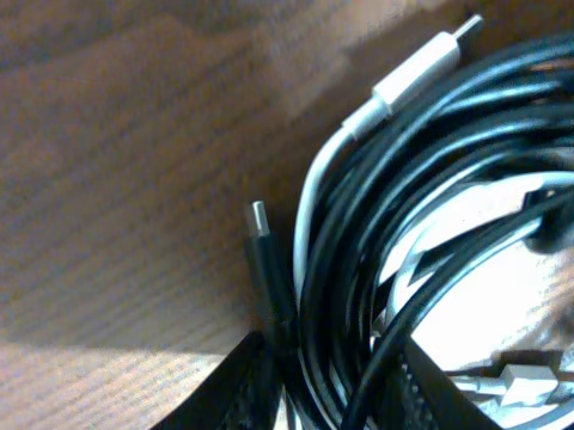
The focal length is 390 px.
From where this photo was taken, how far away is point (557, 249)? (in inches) Looks like 3.0 inches.
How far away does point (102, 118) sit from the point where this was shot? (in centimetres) Roughly 7.8 centimetres from the viewpoint.
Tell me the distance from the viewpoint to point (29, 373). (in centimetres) Close to 9.9 centimetres.
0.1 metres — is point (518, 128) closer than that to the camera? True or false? True
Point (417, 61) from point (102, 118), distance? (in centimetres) About 6.3 centimetres.
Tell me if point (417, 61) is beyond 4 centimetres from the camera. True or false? True
